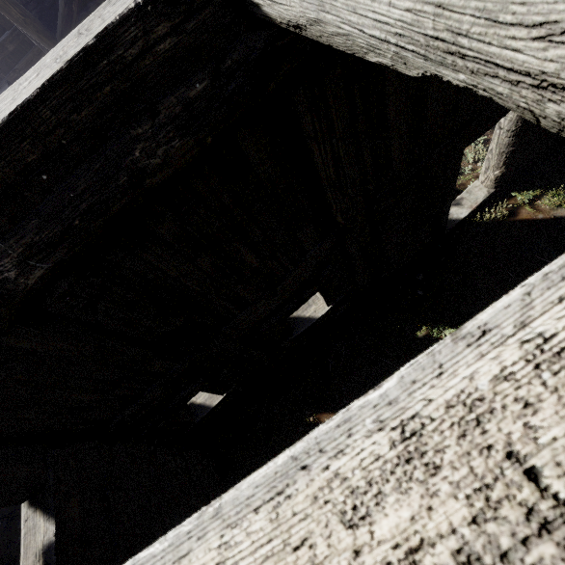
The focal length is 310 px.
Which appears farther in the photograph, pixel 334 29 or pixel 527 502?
pixel 334 29

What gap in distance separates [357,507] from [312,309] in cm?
520

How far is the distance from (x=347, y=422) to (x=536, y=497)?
0.20 meters

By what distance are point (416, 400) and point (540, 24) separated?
76 centimetres

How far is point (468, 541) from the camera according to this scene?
0.33 metres

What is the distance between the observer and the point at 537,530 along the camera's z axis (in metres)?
0.31

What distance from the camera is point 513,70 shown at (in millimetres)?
679

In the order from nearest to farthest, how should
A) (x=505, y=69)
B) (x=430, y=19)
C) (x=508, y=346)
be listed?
1. (x=508, y=346)
2. (x=505, y=69)
3. (x=430, y=19)

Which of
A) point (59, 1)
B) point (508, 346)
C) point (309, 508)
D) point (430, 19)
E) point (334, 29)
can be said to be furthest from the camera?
point (59, 1)

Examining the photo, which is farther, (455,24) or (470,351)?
(455,24)

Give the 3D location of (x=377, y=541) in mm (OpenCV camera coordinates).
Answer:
(109, 296, 365)

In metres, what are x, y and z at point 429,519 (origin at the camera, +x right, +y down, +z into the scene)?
(0.16, 0.26, 0.36)

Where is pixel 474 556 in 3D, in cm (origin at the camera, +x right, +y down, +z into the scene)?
(19, 27, 32)

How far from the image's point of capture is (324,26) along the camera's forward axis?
44.2 inches

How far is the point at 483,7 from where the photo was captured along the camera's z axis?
650 millimetres

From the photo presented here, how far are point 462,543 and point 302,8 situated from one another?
154 cm

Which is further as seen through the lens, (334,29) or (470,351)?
(334,29)

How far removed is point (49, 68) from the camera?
1.44 metres

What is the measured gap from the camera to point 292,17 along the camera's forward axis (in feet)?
4.09

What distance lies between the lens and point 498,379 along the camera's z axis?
14.6 inches

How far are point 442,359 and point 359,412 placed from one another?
126 mm

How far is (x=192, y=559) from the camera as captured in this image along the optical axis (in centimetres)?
43

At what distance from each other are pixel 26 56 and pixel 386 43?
46.1 feet
